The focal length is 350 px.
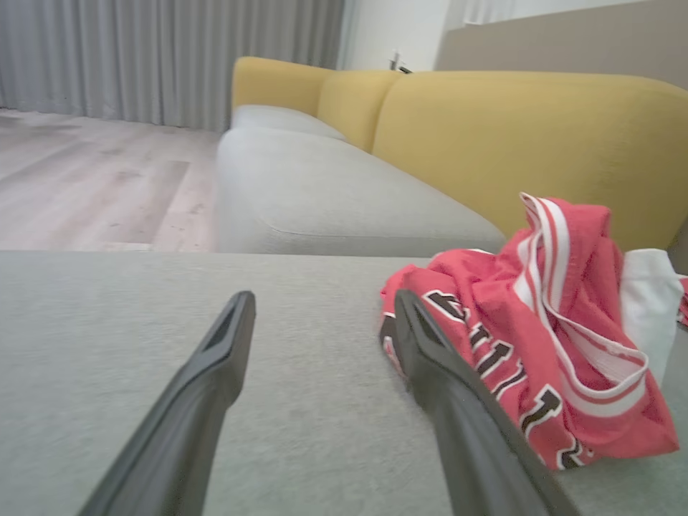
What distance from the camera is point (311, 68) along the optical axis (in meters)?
2.649

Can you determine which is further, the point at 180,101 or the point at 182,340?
the point at 180,101

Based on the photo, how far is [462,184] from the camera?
100.2 cm

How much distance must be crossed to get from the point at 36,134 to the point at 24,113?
0.899 meters

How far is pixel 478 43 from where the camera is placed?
1.509 m

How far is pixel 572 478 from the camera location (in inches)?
7.53

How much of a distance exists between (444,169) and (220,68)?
291.9 cm

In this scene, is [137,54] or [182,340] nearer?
[182,340]

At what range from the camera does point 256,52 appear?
10.503 ft

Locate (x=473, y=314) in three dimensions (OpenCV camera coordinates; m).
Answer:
(0.084, 0.037, 0.231)

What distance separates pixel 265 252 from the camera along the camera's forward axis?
1.887ft

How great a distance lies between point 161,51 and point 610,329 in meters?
3.769

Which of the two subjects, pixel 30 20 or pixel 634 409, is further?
pixel 30 20

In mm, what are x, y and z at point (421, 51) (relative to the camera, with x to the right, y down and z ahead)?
(407, -1090, 1906)

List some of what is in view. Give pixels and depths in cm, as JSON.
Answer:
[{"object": "pale wood floor", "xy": [43, 179], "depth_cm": 148.4}]

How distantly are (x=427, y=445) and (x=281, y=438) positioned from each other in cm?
8.1

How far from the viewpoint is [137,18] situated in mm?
2846

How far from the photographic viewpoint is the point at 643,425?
0.190m
